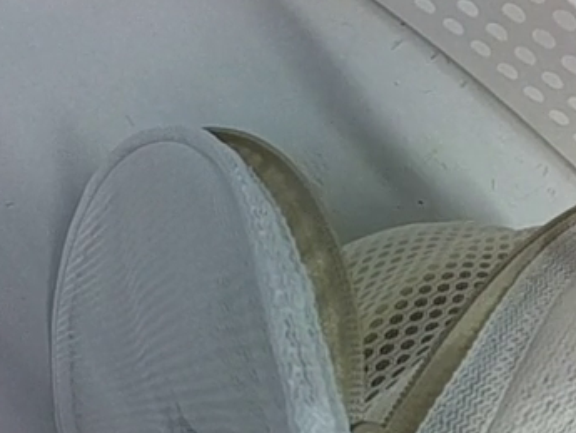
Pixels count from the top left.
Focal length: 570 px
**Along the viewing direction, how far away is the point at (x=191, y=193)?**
115 millimeters

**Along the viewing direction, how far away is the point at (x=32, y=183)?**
207 millimeters

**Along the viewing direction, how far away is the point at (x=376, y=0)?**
249 millimeters

